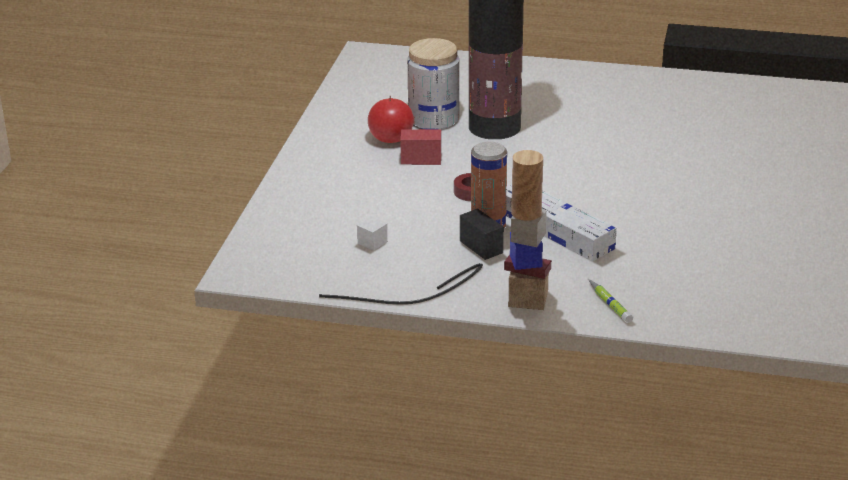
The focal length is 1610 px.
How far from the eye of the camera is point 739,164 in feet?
8.47

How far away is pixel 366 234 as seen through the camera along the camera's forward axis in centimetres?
237.0

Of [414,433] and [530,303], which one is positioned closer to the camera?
[530,303]

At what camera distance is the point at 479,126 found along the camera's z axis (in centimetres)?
265.9

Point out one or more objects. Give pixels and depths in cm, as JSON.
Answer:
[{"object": "jar", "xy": [433, 83], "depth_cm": 264.0}, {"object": "block", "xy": [528, 230], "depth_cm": 217.5}]

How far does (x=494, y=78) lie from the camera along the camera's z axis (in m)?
2.60

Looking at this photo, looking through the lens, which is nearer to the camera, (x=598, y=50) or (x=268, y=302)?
(x=268, y=302)

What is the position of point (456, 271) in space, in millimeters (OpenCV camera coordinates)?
(47, 45, 2325)

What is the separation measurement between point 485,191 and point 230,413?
891 millimetres

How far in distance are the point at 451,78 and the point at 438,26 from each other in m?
1.87

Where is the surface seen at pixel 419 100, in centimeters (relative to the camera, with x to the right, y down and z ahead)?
(-0.7, -23.1, 266.4)

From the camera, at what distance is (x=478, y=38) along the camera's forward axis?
2577mm

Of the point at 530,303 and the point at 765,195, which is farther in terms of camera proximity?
the point at 765,195

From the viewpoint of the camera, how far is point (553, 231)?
2382mm

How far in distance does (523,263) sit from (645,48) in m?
2.27

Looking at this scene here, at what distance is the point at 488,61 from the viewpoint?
2.59 meters

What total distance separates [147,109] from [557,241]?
195.0 cm

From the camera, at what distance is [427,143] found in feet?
8.44
